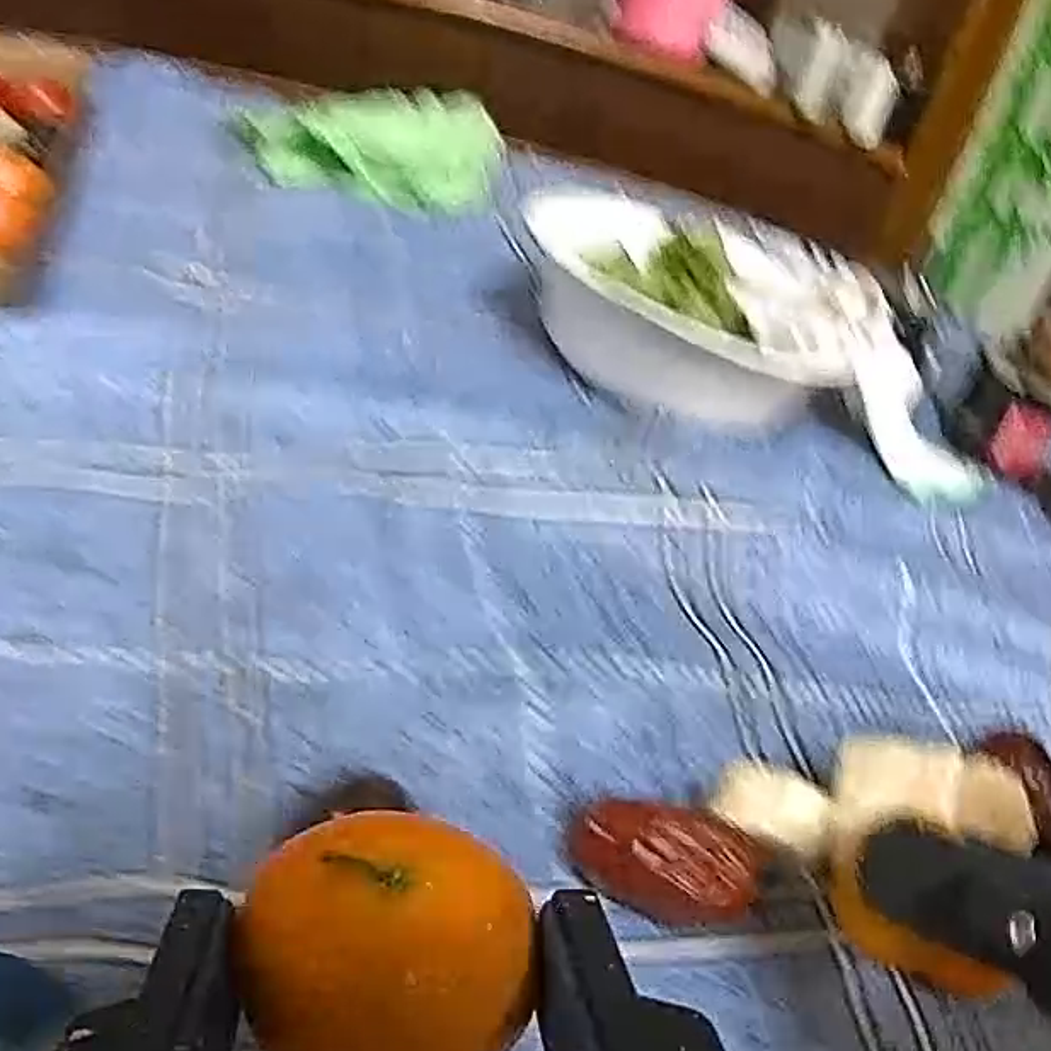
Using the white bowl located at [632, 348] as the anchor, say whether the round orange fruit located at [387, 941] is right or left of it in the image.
Left.
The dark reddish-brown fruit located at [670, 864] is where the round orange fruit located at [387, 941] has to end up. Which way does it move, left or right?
Right.
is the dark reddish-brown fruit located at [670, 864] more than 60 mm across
No.
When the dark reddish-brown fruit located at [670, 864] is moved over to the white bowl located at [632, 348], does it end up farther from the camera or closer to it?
Farther.
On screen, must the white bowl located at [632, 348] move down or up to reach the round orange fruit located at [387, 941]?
Down.
